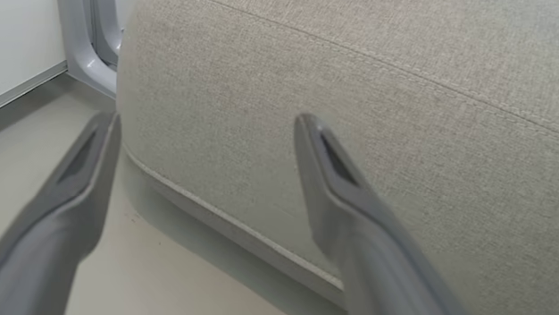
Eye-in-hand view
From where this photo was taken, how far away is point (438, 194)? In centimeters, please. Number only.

33.4

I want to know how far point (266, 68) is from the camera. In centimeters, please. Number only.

35.2

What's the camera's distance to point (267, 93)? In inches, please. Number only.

14.0

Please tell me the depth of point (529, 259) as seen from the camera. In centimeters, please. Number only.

32.5

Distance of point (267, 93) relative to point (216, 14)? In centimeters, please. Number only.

8.1

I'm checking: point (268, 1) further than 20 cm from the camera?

Yes

